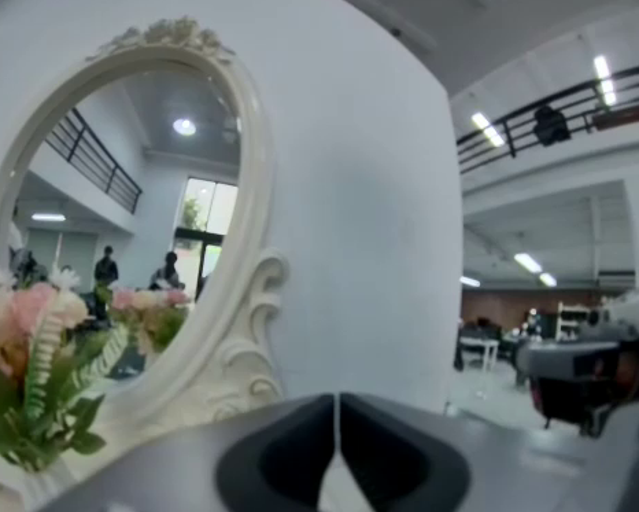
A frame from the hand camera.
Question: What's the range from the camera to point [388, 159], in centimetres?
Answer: The depth is 46.0 centimetres.

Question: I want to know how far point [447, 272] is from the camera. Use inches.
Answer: I'd estimate 19.7 inches.

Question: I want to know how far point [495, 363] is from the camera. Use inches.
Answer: It's about 149.5 inches away.

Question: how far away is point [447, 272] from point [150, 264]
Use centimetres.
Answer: About 64.4 centimetres, straight-line.

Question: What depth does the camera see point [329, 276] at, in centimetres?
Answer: Looks like 36.1 centimetres.

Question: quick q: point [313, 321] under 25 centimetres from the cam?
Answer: no

